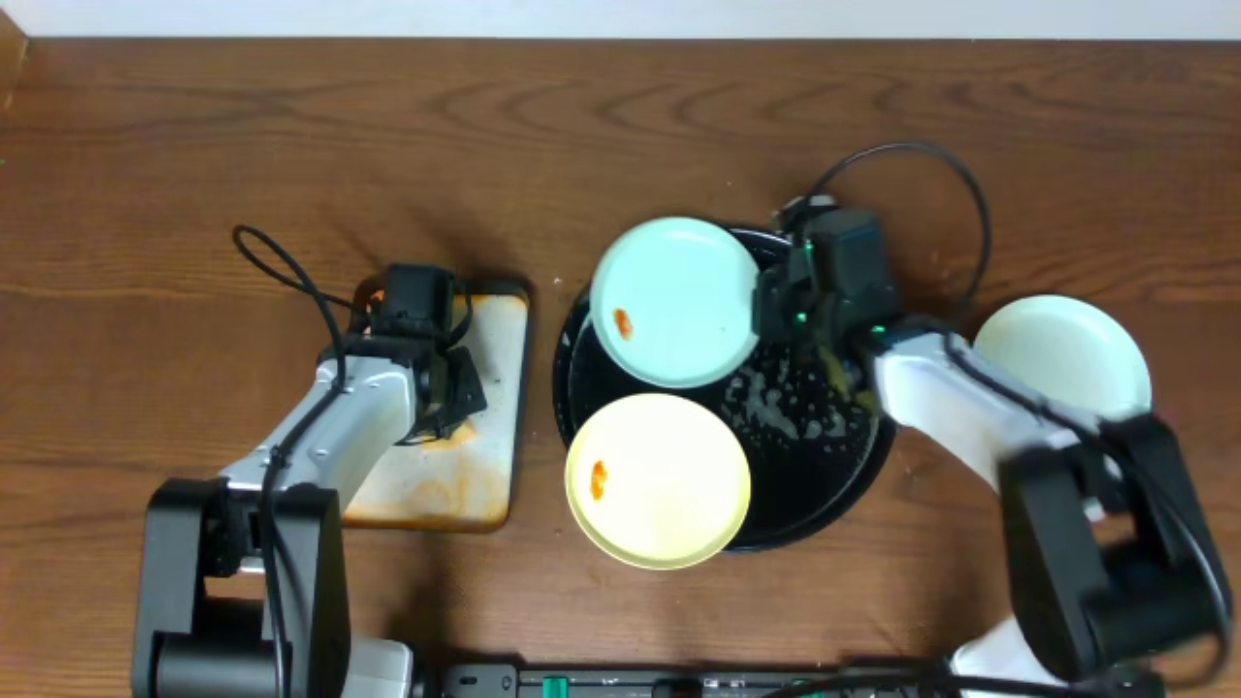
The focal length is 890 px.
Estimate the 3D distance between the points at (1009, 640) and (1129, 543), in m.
0.128
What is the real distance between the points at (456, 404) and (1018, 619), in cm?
51.2
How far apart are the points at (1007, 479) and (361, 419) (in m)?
0.383
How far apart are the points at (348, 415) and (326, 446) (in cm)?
4.1
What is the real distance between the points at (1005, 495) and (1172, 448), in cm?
8.6
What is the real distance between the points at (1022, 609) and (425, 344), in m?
0.440
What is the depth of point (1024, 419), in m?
0.518
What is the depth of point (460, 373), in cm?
83.7
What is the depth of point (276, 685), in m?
0.443
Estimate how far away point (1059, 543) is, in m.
0.455
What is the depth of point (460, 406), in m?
0.833
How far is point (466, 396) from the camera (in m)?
0.834
